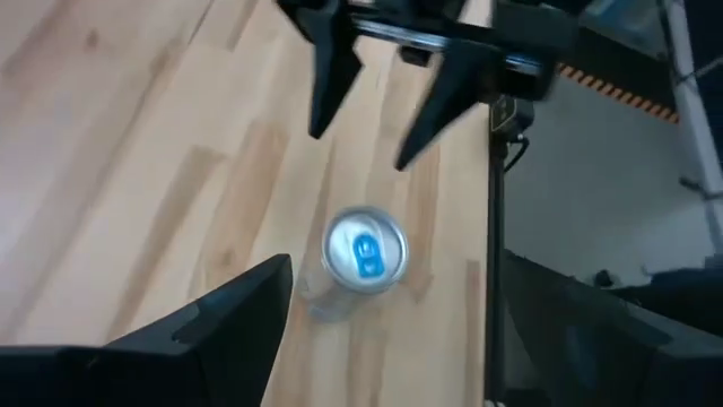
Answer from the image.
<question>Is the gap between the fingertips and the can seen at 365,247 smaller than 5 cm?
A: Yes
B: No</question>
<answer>B</answer>
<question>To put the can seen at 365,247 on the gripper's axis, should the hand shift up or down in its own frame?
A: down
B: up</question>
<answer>A</answer>
